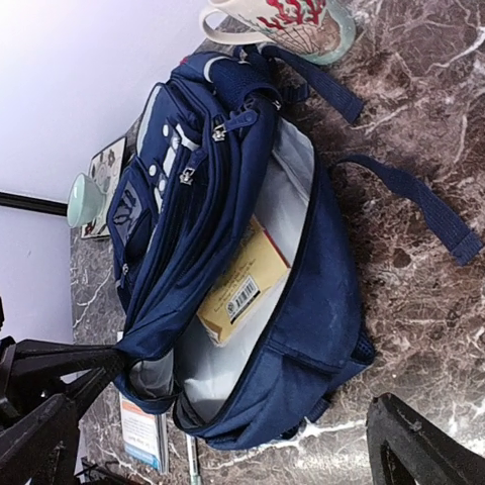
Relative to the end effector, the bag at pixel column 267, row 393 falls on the right.
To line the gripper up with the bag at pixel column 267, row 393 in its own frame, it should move 3.5 cm right and 12.5 cm down.
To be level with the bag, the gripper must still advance 11.3 cm.
